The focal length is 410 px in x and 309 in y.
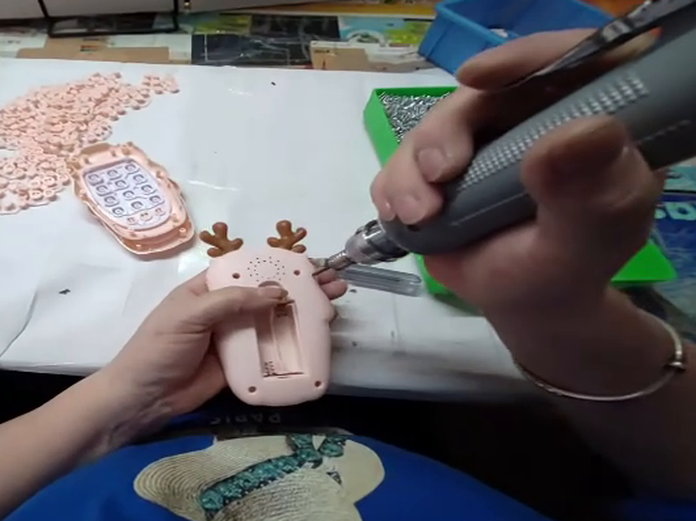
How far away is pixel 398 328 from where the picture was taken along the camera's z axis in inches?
12.48

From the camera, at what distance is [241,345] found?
22.0cm

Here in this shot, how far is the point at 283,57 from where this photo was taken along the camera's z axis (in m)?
0.442

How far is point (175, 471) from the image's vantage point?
18.9 cm

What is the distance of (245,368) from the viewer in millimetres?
218

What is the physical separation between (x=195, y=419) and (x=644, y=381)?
235 mm

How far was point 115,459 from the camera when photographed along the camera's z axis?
191mm

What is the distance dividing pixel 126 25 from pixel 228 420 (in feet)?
1.786

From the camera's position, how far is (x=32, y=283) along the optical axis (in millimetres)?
245

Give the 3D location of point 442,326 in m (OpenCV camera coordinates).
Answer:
(0.059, 0.061, 0.328)

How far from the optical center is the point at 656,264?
14.20 inches

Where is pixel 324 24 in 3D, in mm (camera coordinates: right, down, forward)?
(-29, -356, 486)

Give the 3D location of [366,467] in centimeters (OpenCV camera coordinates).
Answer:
(0.7, 13.8, 22.6)

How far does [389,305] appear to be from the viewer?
323 mm
